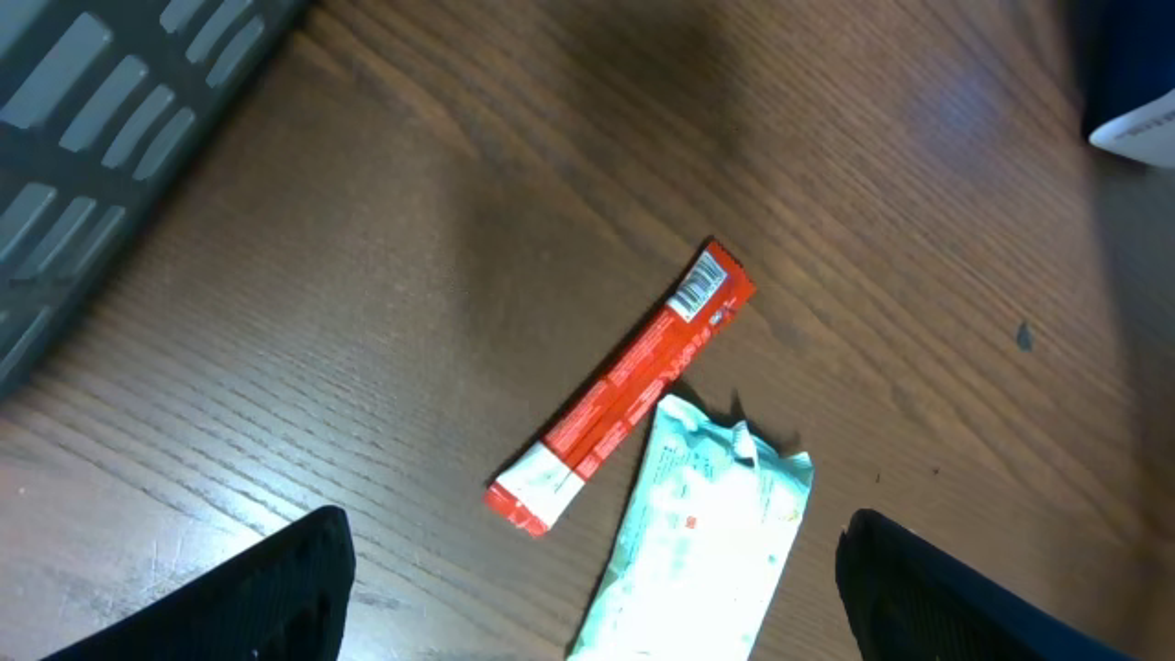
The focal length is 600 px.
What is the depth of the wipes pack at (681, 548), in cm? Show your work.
Physical size ~ 7.3 cm
Edges: (621, 527), (776, 582)
Apparent size = sqrt((776 - 621)**2 + (582 - 527)**2) = 164 px
Distance from the camera = focal length * physical size / apparent size = 600 * 7.3 / 164 = 26.7 cm
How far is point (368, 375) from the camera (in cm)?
24.6
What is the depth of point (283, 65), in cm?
23.5
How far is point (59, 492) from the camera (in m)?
0.218
